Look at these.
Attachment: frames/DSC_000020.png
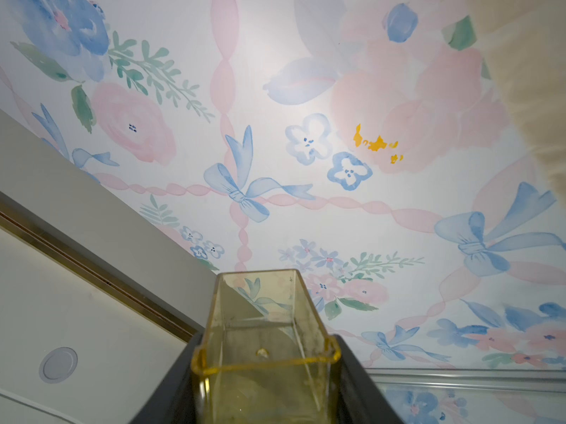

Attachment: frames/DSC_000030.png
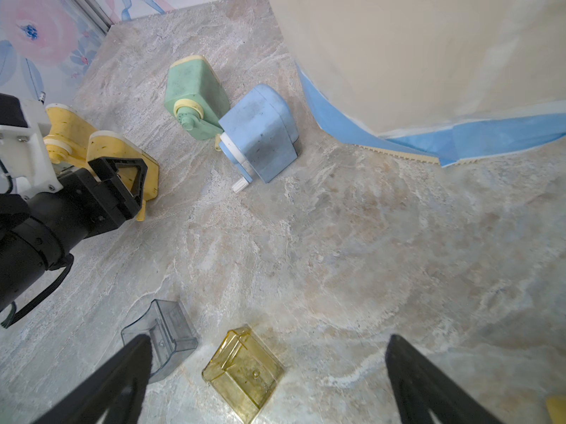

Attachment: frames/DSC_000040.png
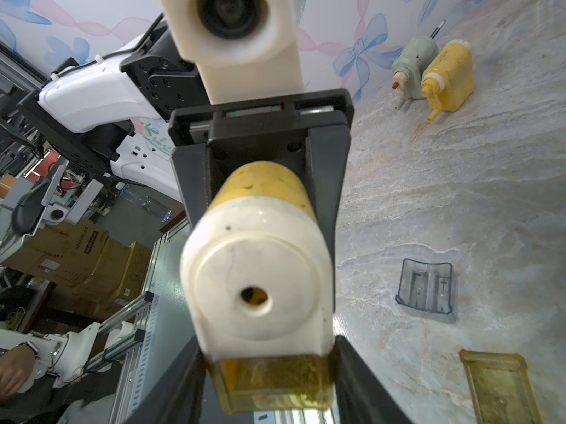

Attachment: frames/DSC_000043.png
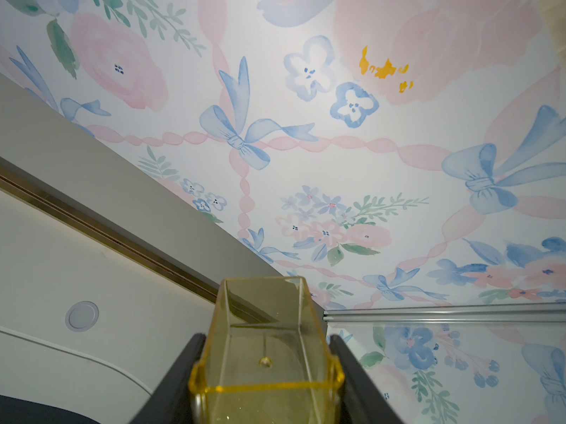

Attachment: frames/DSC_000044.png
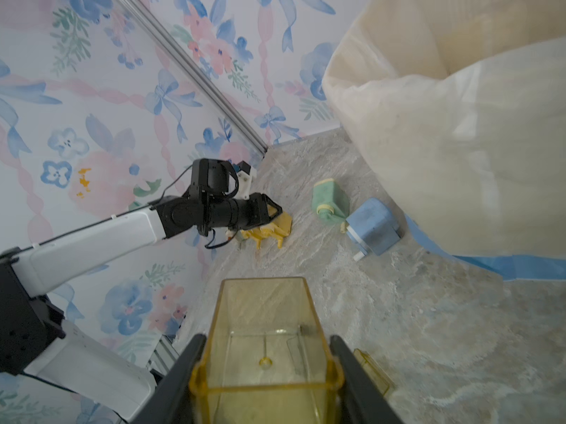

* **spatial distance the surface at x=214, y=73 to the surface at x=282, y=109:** 9.7in
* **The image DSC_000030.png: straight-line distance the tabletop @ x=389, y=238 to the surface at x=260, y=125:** 6.5in
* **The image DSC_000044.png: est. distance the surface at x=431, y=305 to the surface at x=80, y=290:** 30.9in
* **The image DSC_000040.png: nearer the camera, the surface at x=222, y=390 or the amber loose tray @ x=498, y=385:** the surface at x=222, y=390
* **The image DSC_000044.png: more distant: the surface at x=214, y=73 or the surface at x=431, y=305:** the surface at x=214, y=73
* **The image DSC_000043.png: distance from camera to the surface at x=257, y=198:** 21.3in
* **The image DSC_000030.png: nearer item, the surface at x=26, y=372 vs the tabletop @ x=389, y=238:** the tabletop @ x=389, y=238
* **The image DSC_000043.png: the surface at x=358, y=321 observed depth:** 31.9in
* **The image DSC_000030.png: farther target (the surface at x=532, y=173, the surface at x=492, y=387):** the surface at x=532, y=173
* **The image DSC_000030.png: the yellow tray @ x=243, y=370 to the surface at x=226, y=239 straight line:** 5.2in
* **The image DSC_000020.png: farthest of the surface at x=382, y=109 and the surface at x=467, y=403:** the surface at x=467, y=403
